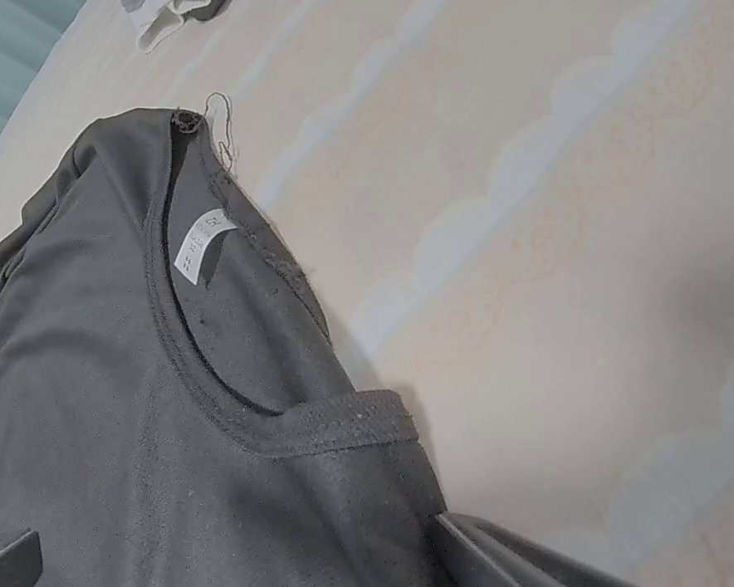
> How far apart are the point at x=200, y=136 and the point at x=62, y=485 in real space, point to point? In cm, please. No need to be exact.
Around 19 cm
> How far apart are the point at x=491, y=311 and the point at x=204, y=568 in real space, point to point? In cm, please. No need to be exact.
Around 11 cm
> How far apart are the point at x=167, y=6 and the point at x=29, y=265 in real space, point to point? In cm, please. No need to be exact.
Around 23 cm
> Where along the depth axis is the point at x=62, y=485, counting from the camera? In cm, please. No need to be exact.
Around 16 cm
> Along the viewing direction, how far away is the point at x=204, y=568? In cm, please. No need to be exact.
Around 11 cm
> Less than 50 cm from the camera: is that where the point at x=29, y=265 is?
Yes
